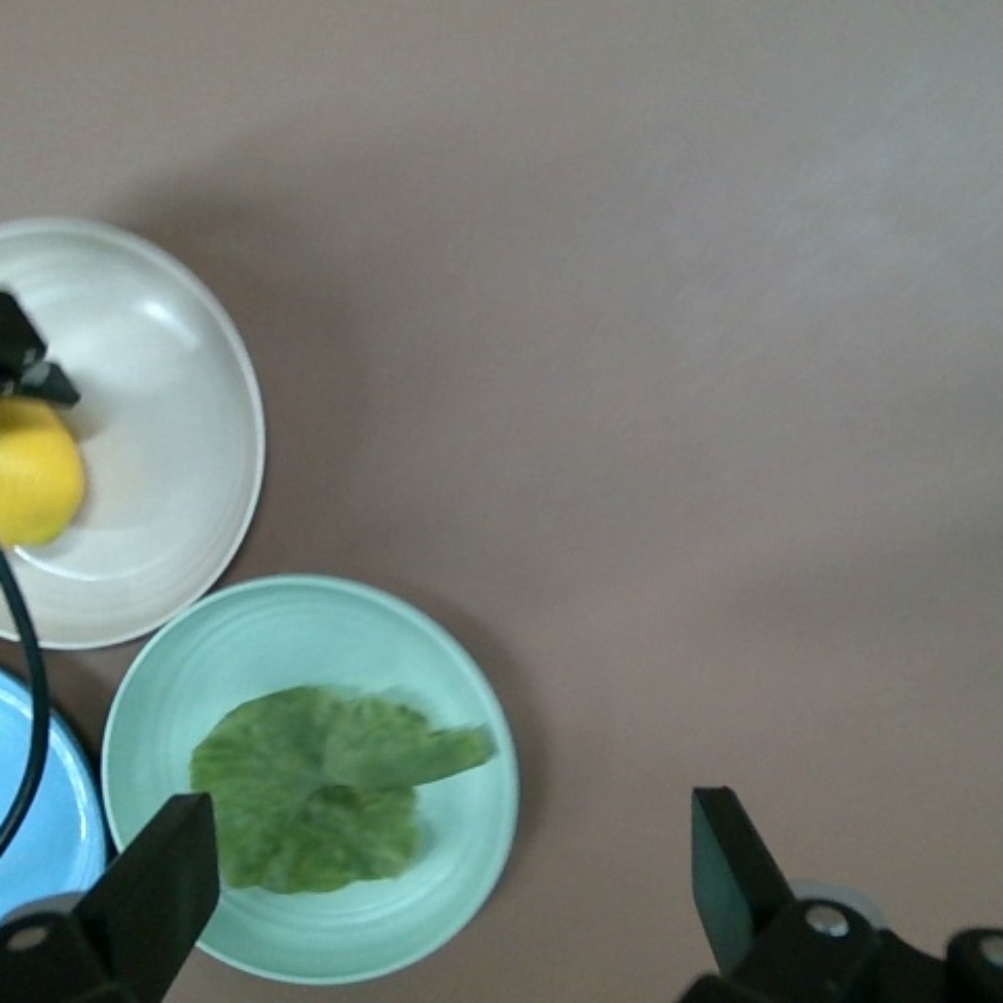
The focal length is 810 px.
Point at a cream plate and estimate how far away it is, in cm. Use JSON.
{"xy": [166, 418], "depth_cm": 38.2}
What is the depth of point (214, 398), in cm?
37.6
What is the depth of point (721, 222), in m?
0.36
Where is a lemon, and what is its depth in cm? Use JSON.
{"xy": [9, 450], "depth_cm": 33.3}
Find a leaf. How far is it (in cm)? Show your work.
Pixel: (310, 774)
Edge pixels: (342, 696), (342, 887)
Size in pixels = 887 - 696 = 191 px
Actual size ≈ 9.4 cm
Distance = focal length * actual size / size in pixels = 810 * 9.4 / 191 = 39.9 cm
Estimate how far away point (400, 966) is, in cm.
37.0
